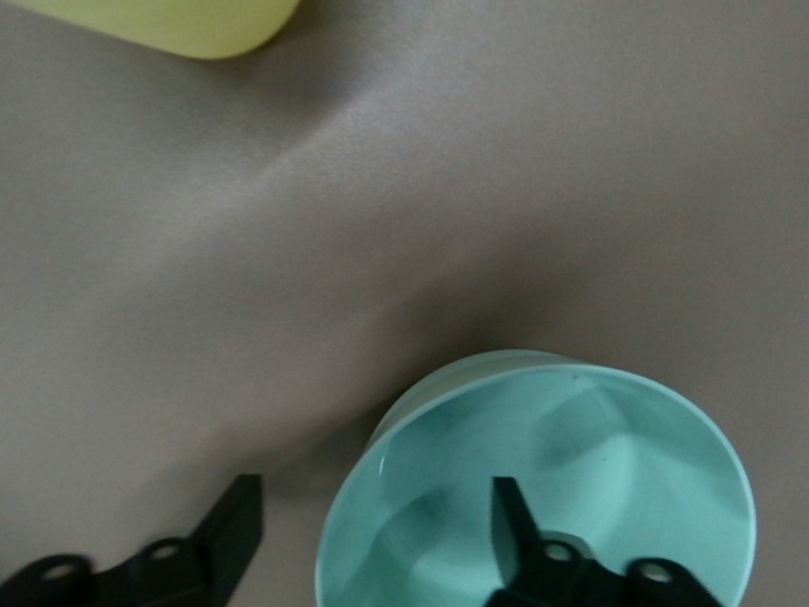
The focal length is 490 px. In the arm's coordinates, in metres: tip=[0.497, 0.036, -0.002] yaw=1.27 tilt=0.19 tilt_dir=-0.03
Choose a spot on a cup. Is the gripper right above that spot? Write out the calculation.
Cup: at (620, 464)
Spot straight below the gripper: (377, 494)
Gap right in the picture ≈ 0.085 m
Gap up in the picture ≈ 0.003 m
Picture right, in the arm's axes = (cos(yaw), sin(yaw)) = (cos(1.27), sin(1.27)) = (0.296, 0.955)
Picture up, in the arm's axes = (-sin(yaw), cos(yaw)) = (-0.955, 0.296)
Move = gap right · picture right + gap up · picture up = 0.085 · (0.296, 0.955) + 0.003 · (-0.955, 0.296) = (0.022, 0.082) m
Goal = tip + move = (0.497, 0.036) + (0.022, 0.082) = (0.519, 0.118) m
Length of the move = √(0.022² + 0.082²) = 0.085 m
Lined up (within 0.02 m)? 0.085 ≥ 0.02, so no
